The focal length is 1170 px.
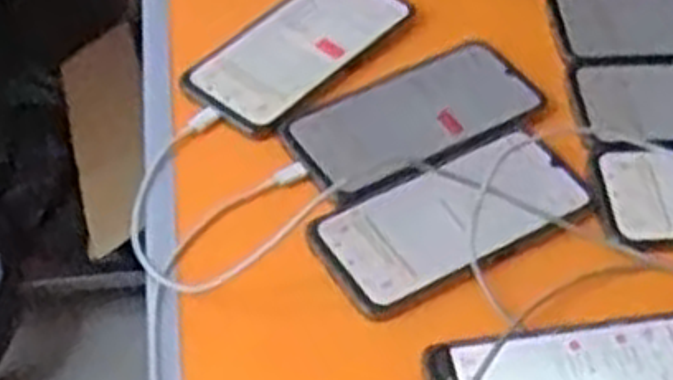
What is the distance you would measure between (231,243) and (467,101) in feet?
0.618

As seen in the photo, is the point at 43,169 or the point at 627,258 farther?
the point at 43,169

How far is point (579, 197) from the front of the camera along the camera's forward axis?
2.380 feet

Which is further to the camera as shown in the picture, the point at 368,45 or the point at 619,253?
the point at 368,45

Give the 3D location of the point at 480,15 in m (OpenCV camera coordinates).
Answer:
(0.102, -0.124, 0.837)

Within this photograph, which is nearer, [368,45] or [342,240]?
[342,240]

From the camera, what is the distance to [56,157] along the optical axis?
1.696 m

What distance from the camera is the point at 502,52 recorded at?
811 millimetres

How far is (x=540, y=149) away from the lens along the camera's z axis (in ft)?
2.439

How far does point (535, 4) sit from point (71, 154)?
98.5 cm

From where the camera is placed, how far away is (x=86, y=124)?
1.673 metres

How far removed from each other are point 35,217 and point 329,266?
1.056 m

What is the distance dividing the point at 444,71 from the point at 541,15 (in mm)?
92

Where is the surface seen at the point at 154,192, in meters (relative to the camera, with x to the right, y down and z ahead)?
(-0.114, 0.002, 0.730)

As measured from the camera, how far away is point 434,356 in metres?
0.649

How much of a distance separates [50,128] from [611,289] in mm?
1199

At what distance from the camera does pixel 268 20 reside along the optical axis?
824 millimetres

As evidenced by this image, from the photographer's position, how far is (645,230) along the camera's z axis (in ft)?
2.339

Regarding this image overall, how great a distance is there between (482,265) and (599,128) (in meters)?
0.140

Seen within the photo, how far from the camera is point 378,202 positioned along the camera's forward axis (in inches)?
28.37

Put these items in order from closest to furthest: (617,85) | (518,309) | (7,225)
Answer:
(518,309)
(617,85)
(7,225)

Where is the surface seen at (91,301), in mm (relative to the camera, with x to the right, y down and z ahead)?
(-341, 155, 1626)

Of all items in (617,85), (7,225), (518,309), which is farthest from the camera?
(7,225)
